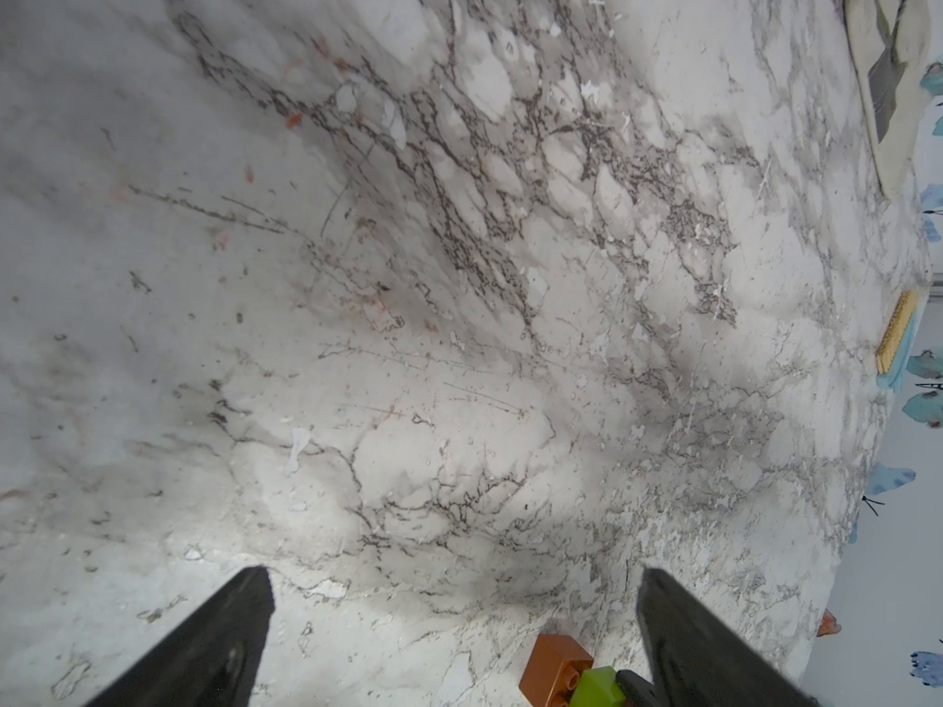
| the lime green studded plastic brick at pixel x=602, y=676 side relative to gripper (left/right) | right |
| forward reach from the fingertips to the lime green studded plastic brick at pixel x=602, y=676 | 2.3 inches |
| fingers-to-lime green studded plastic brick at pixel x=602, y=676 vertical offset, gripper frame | 6.0 inches down |
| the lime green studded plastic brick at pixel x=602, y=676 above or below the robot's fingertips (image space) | below |
